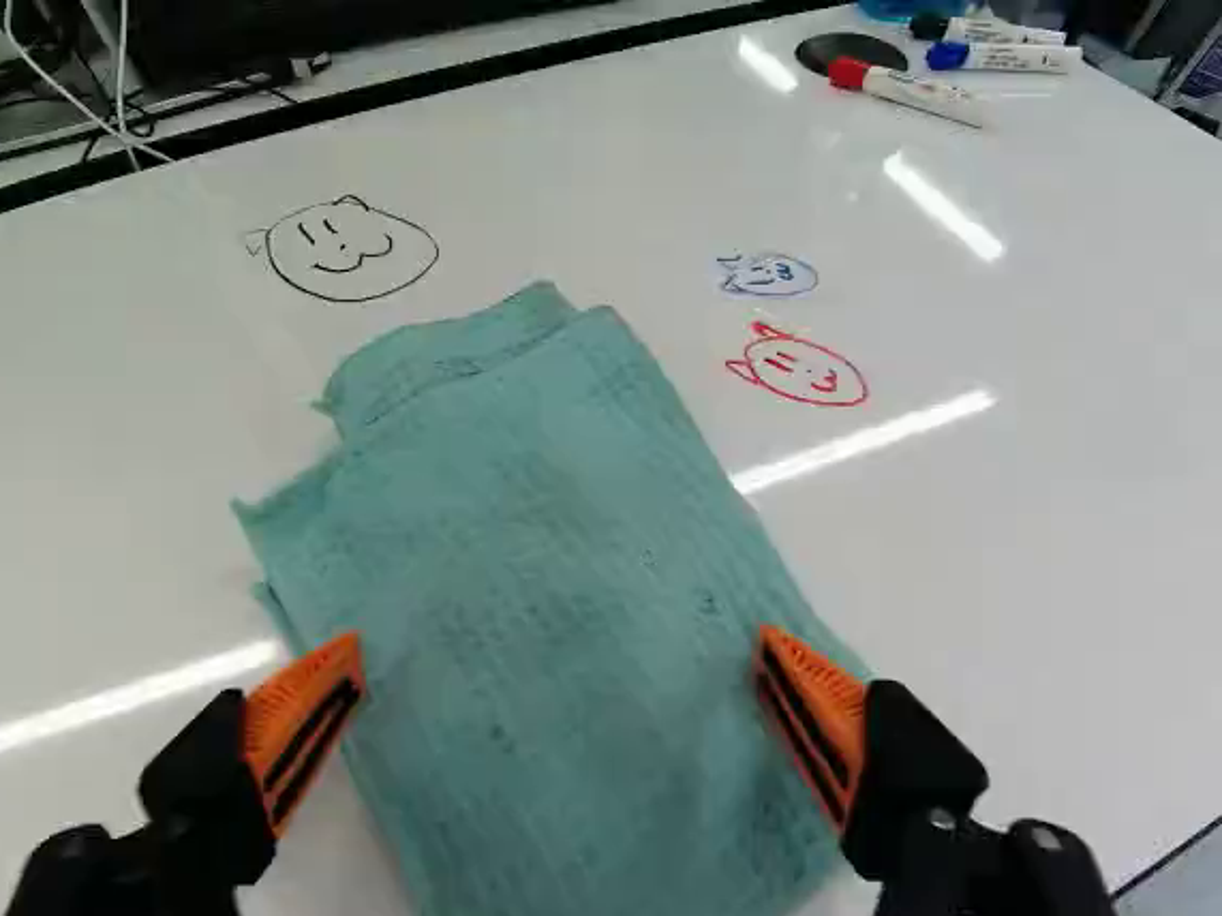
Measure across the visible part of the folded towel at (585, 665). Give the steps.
Real span ≈ 17.2 cm
Edge pixels: (351, 778), (785, 570)
Span in pixels = √((785 − 351)² + (778 − 570)²) = 481 px
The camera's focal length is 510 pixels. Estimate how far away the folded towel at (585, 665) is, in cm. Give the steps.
Depth = focal length × real span ÷ span in pixels = 510 × 17.2 ÷ 481 = 18.2 cm
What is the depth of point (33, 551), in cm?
21.9
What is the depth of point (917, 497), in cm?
22.1
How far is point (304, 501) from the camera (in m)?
0.21
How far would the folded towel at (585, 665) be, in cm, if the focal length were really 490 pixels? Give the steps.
Depth = focal length × real span ÷ span in pixels = 490 × 17.2 ÷ 481 = 17.5 cm
